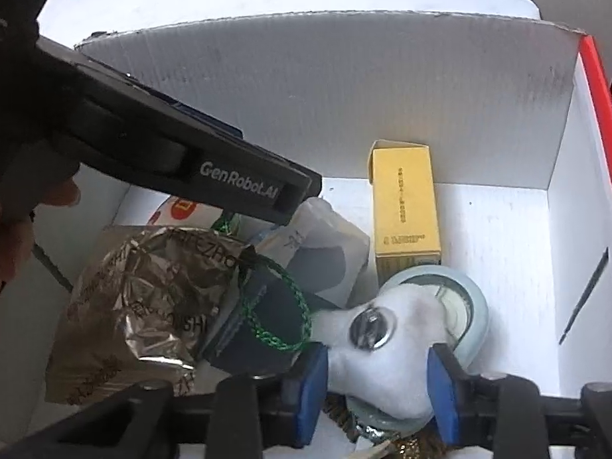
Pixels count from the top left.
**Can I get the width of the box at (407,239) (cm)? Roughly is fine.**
roughly 3 centimetres

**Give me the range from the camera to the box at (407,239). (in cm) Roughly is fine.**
23 centimetres or so.

